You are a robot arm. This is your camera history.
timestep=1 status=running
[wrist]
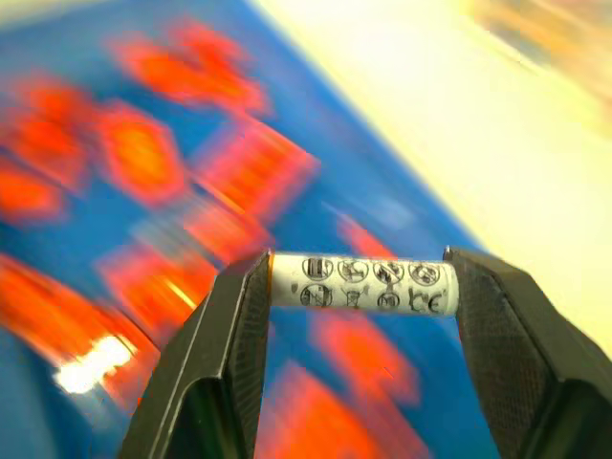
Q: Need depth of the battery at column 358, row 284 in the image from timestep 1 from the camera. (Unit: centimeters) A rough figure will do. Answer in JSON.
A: {"answer_cm": 9}
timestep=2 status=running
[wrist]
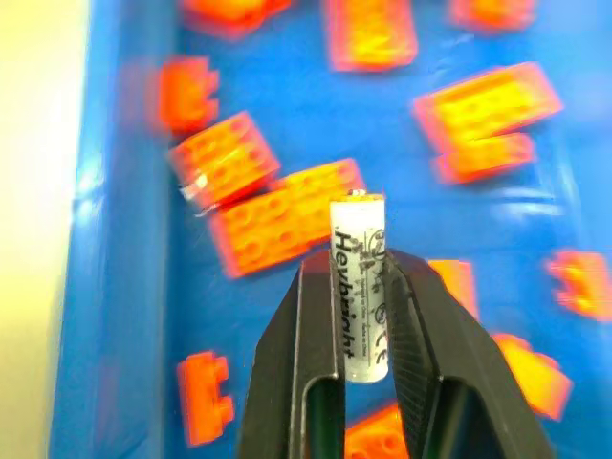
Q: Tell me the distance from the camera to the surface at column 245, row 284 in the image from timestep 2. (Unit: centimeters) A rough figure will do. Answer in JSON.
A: {"answer_cm": 15}
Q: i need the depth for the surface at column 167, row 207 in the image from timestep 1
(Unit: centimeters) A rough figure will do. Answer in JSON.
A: {"answer_cm": 19}
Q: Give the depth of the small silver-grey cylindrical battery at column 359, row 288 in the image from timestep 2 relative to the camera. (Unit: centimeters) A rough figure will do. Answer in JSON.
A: {"answer_cm": 9}
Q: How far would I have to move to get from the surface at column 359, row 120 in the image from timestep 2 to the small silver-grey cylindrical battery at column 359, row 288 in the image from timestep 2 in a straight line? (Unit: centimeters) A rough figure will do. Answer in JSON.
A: {"answer_cm": 10}
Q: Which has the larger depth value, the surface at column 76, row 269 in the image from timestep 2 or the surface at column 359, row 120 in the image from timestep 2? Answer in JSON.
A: {"answer": "surface at column 359, row 120 in the image from timestep 2"}
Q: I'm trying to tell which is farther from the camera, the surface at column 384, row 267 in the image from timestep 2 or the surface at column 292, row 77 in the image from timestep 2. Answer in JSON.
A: {"answer": "surface at column 292, row 77 in the image from timestep 2"}
